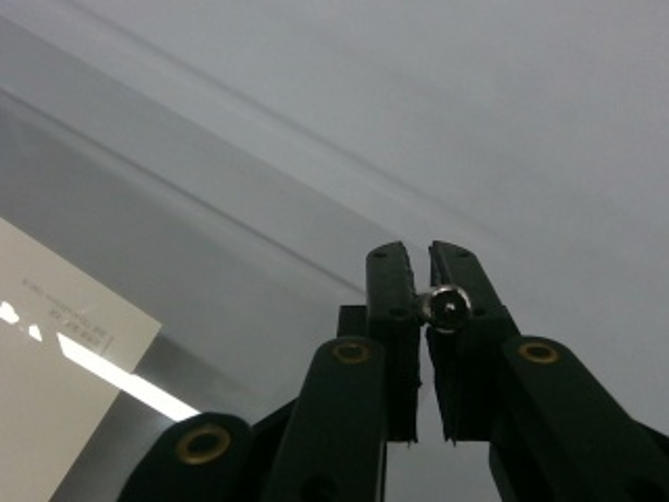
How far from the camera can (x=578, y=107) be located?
0.192 meters

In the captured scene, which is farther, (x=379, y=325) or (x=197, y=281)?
(x=197, y=281)

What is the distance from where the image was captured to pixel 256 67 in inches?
8.02

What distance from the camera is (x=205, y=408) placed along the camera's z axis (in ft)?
0.525

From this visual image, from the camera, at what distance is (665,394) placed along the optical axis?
0.154m

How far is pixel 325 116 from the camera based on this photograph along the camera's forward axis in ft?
0.640

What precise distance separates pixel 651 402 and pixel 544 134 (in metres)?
0.113

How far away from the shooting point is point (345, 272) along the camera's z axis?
0.173 meters

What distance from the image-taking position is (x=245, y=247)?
0.178 meters

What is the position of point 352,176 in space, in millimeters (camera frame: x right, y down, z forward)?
(8, -30, 186)

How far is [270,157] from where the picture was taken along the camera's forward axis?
190mm

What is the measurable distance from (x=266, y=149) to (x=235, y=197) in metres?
0.024

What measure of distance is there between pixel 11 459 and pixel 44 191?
3.80 inches

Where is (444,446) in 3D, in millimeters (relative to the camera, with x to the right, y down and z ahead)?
(37, 66, 151)

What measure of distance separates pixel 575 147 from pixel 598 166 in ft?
0.041

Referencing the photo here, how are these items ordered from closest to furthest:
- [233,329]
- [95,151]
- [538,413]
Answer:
[538,413] < [233,329] < [95,151]

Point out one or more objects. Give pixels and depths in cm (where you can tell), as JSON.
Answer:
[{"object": "paper", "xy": [9, 346]}, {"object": "corner screw", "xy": [450, 304], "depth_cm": 7.9}]

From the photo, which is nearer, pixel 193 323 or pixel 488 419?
pixel 488 419
